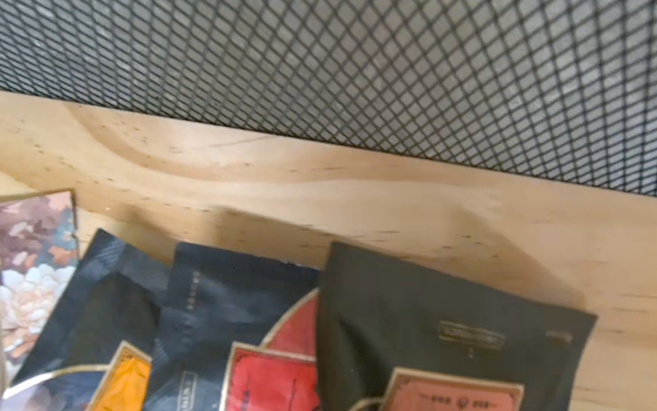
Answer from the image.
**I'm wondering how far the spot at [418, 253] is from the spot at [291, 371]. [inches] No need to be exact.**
around 2 inches

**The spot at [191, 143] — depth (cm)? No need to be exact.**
around 13 centimetres

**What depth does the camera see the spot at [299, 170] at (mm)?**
around 126 millimetres

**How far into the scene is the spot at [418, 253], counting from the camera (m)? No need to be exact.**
around 0.12 metres

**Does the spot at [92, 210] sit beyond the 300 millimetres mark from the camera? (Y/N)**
N

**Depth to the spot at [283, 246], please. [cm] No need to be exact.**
around 12 centimetres

